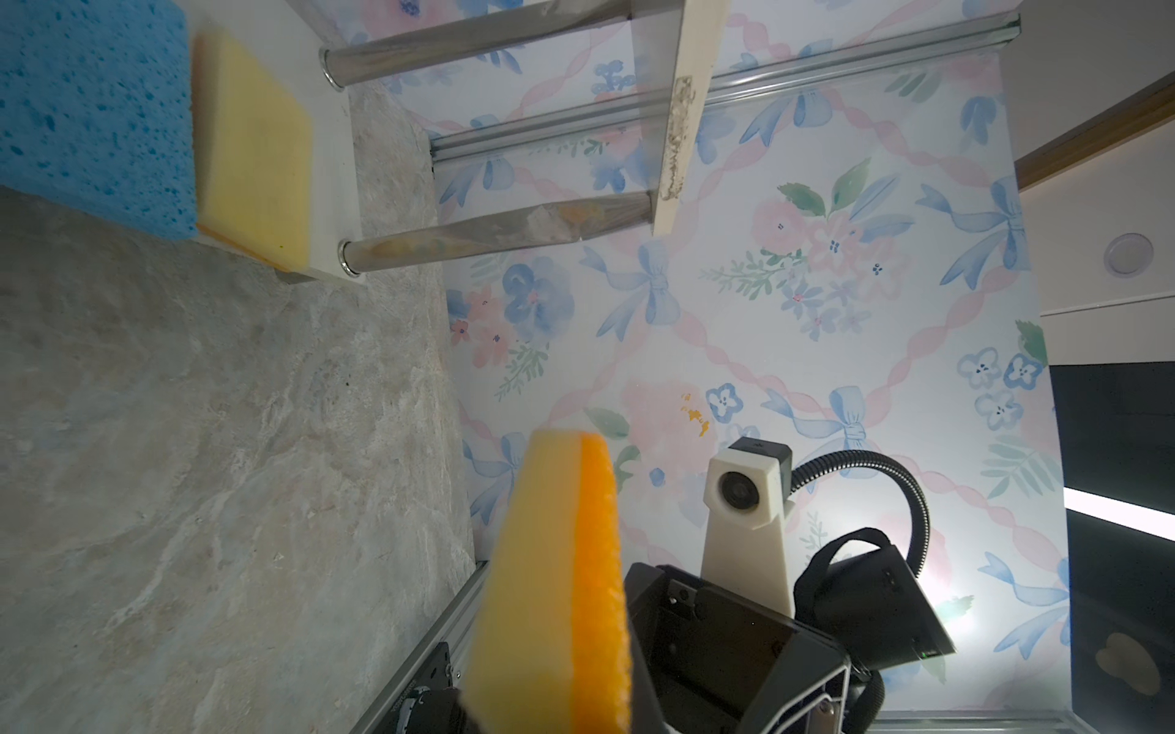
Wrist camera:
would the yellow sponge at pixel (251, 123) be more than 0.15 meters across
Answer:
no
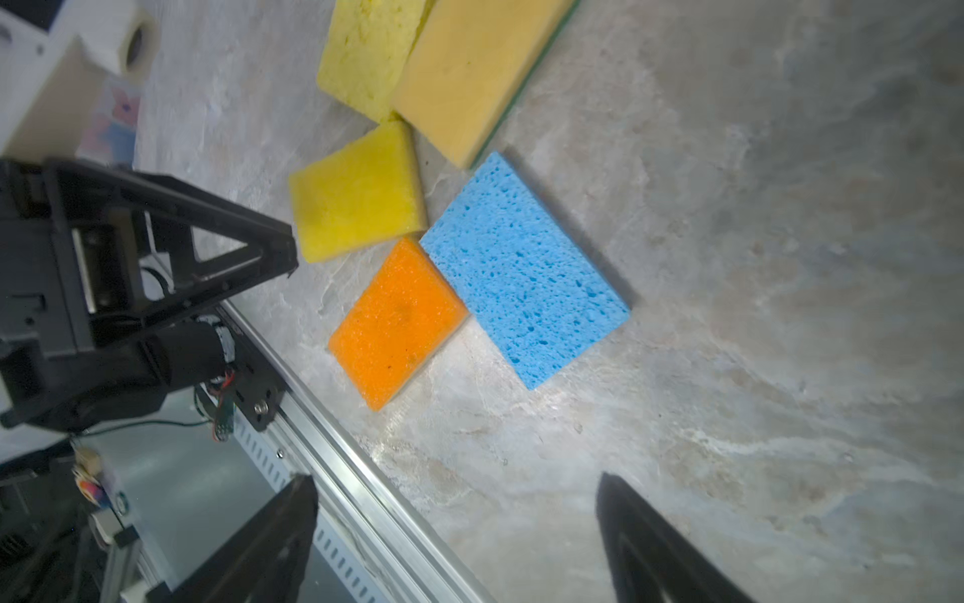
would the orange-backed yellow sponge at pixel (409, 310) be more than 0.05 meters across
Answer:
yes
